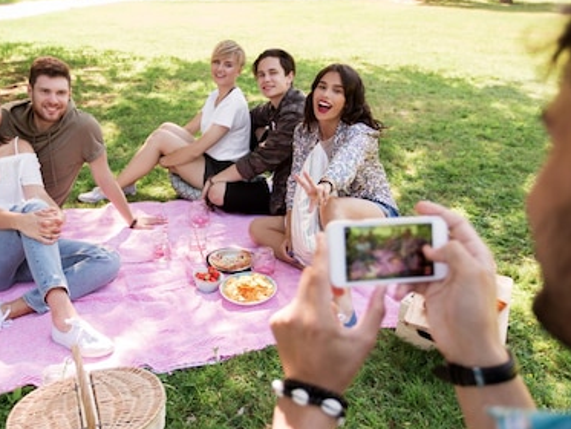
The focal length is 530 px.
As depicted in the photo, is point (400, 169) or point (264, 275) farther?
point (400, 169)

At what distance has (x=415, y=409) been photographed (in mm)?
2963

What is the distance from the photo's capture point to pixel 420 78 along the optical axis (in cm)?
1141

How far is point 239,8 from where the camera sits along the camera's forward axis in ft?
90.0

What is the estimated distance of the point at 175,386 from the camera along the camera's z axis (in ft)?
9.93

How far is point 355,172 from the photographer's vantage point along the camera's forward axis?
401 cm

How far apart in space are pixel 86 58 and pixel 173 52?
237 cm

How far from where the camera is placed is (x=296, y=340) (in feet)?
4.12

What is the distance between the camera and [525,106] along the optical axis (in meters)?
9.49

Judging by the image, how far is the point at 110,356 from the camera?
3.22 metres

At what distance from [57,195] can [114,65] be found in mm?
7873

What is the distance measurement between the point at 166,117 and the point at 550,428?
25.1 feet

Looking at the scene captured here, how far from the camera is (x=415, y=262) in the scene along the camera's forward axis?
1635 mm

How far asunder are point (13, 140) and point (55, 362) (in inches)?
68.1

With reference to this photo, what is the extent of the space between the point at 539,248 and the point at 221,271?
11.0 feet

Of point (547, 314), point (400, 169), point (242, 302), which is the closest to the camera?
point (547, 314)

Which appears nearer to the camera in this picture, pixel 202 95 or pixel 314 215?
pixel 314 215

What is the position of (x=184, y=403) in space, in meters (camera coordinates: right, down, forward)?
(-0.56, 1.05, 2.90)

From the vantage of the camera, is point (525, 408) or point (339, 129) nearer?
point (525, 408)

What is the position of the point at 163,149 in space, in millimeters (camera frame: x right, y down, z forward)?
(-1255, -665, 5343)

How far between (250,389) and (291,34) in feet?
54.9

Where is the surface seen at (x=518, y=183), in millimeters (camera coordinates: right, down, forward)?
(2482, -335, 6132)

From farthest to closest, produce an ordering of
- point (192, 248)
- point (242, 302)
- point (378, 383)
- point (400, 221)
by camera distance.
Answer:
point (192, 248)
point (242, 302)
point (378, 383)
point (400, 221)
